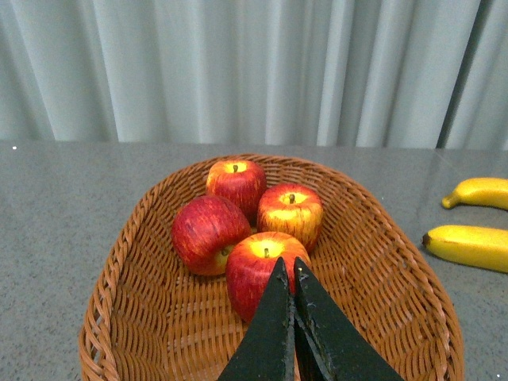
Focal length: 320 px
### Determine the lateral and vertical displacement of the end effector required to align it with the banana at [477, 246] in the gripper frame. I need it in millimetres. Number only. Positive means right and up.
+221, -137

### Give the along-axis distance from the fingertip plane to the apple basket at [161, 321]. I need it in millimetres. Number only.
91

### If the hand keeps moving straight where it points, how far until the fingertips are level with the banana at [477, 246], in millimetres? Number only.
175

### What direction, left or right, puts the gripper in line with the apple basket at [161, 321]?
left

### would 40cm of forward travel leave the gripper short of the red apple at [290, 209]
nope

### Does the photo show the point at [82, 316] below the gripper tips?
yep

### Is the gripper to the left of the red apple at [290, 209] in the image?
yep

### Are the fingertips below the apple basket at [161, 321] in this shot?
nope

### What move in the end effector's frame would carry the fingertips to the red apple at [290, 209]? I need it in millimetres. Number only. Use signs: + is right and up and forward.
+24, -87, +167

